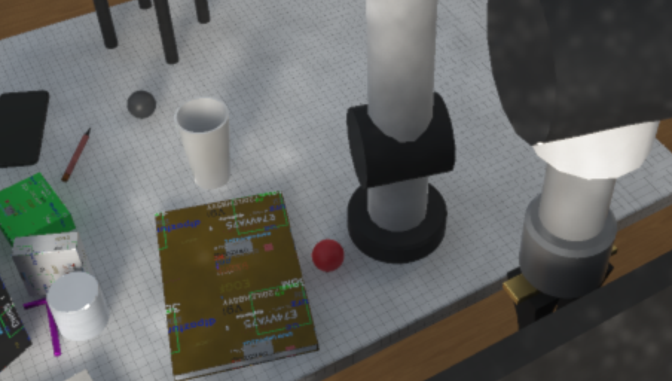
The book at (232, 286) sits 112 cm from the camera.
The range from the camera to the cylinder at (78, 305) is 105 cm.
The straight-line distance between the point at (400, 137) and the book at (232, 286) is 28 cm.
